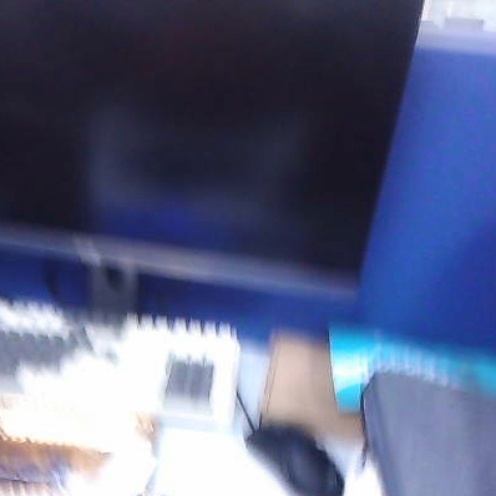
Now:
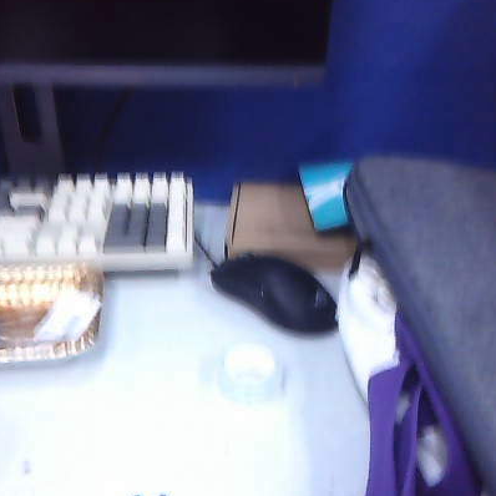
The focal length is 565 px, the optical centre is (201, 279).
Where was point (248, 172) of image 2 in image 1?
[287, 331]
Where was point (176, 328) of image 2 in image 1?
[210, 486]
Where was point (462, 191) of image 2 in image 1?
[456, 418]
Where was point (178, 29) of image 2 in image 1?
[245, 242]
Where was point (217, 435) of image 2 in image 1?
out of view
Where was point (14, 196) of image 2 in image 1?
[92, 336]
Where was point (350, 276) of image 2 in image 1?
[357, 472]
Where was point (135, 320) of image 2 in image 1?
[178, 473]
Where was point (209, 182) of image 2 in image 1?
[253, 333]
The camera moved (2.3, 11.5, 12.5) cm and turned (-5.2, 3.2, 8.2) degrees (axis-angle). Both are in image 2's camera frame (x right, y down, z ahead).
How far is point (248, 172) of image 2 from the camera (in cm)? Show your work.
Same point in image 1: (287, 331)
Lens distortion: small
With the camera's turn undone = (287, 331) rotated by (5.2, -3.2, -8.2) degrees = (258, 269)
Parallax in y = 269 - 172 = 97 px
Pixels from centre = 269 - 279 = -10 px
Depth = (focal length * move down - pixels from centre * move ahead) / parallax = (565 * 11.5 - (-10) * 12.5) / 97 = (6497.5 - (-125)) / 97 = 6622.5 / 97 = 68.3 cm
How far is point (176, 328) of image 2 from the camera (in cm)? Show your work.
Same point in image 1: (210, 486)
Lens distortion: small
With the camera's turn undone = (210, 486) rotated by (5.2, -3.2, -8.2) degrees = (204, 429)
Parallax in y = 429 - 328 = 101 px
Pixels from centre = 429 - 279 = 150 px
Depth = (focal length * move down - pixels from centre * move ahead) / parallax = (565 * 11.5 - 150 * 12.5) / 101 = (6497.5 - 1875) / 101 = 4622.5 / 101 = 45.8 cm
